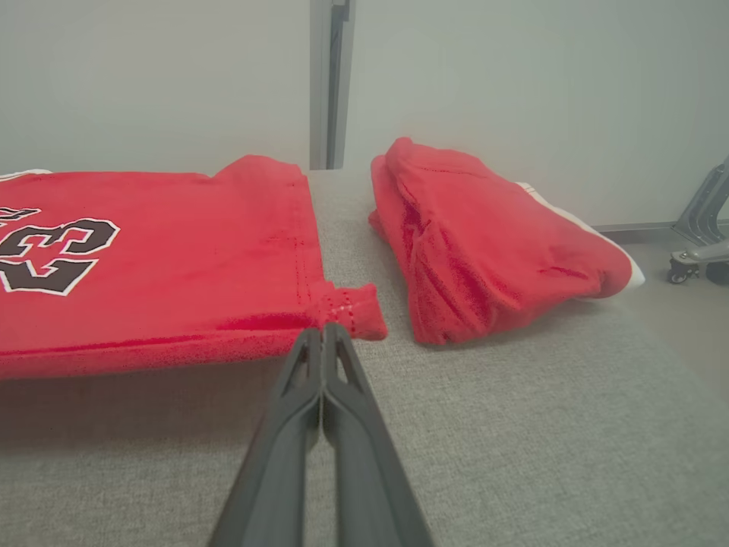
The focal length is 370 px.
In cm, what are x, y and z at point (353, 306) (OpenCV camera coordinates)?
(-0.4, 1.1, 12.0)

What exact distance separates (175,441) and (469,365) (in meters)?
0.144

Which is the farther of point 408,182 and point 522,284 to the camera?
point 408,182

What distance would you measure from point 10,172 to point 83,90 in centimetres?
19.6

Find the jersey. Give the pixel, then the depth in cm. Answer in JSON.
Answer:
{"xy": [134, 251], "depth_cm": 22.2}

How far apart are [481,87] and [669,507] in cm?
69.4

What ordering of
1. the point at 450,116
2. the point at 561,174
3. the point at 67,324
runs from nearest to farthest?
1. the point at 67,324
2. the point at 450,116
3. the point at 561,174

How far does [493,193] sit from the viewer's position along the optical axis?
267 mm

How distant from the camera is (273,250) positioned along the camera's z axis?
0.774ft

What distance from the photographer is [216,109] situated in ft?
1.961

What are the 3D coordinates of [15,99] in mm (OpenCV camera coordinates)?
(-515, -262, 502)

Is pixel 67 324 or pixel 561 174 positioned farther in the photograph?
pixel 561 174

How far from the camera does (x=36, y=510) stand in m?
0.111

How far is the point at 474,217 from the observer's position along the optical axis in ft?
0.738

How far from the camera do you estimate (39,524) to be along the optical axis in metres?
0.108

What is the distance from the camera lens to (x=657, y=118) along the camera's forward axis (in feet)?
2.795

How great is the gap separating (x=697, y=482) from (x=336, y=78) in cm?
64.1

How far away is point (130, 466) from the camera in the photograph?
12.9 cm
